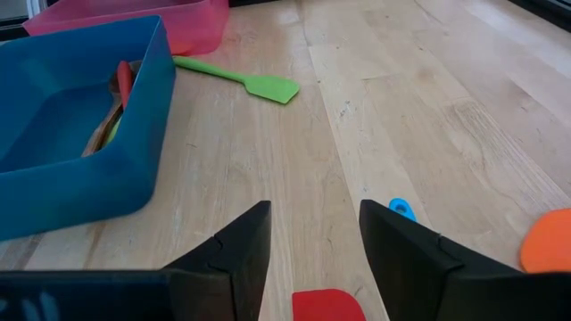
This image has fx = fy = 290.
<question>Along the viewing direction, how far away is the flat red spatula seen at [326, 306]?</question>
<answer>0.159 m</answer>
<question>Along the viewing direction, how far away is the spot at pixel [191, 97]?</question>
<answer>0.331 m</answer>
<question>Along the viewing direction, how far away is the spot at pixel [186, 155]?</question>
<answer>0.262 m</answer>
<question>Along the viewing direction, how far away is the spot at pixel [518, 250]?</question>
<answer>0.169 m</answer>
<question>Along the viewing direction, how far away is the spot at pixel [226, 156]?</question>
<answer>0.255 m</answer>
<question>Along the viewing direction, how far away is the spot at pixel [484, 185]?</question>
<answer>0.204 m</answer>
